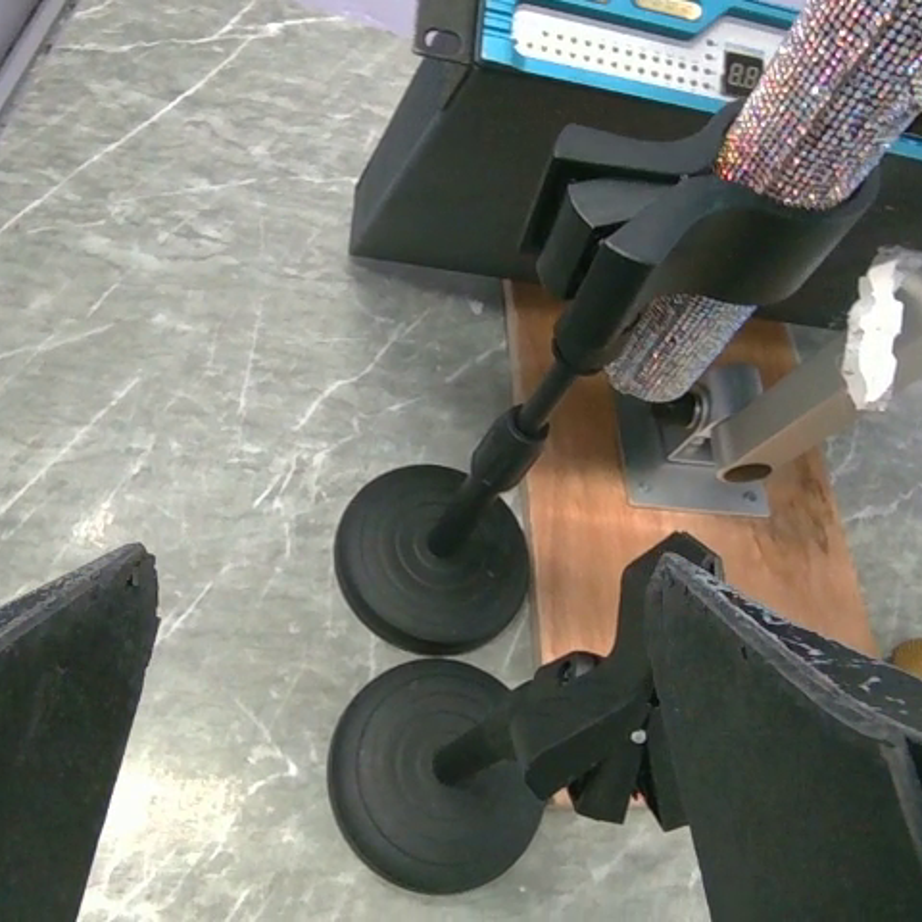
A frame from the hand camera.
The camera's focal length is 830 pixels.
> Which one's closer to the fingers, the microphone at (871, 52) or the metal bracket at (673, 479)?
The microphone
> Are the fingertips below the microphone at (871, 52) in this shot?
Yes
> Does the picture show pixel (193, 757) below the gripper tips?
Yes
